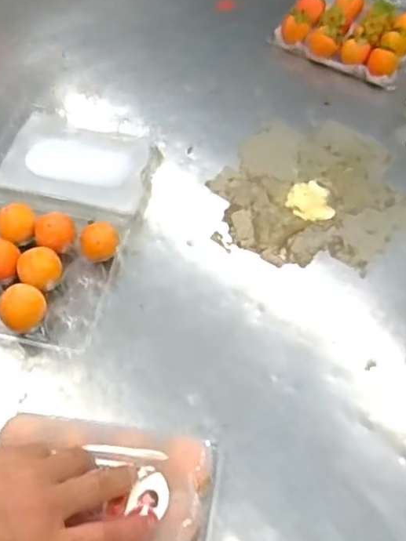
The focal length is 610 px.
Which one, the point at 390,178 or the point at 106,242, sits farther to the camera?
the point at 390,178

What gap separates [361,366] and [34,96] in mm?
512

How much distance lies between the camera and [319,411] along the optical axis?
57.6cm

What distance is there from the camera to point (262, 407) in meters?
0.576

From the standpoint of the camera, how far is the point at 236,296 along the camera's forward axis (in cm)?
63.5

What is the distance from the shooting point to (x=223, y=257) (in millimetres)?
660

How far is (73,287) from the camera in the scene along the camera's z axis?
2.079 feet

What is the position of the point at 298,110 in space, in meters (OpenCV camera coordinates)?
(0.124, -0.207, 0.768)

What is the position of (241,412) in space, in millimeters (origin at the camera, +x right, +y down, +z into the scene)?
(35, 127, 573)

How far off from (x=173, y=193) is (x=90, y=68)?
229mm

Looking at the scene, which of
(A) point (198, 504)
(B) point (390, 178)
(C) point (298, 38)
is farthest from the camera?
(C) point (298, 38)

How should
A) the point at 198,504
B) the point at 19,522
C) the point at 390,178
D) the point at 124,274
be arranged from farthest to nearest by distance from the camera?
1. the point at 390,178
2. the point at 124,274
3. the point at 198,504
4. the point at 19,522

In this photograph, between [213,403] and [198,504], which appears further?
[213,403]

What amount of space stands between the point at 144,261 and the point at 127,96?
0.759 feet

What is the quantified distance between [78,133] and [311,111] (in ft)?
0.976

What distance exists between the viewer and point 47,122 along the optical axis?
72.8 cm

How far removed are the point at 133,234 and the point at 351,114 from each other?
1.063 ft

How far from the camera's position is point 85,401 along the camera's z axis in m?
0.584

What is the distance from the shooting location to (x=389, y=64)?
771 mm

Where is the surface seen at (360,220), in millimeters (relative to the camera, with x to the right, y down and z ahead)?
(174, -56, 672)

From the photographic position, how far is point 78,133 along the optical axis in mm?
722

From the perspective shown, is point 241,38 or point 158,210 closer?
point 158,210

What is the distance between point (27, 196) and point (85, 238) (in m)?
0.102
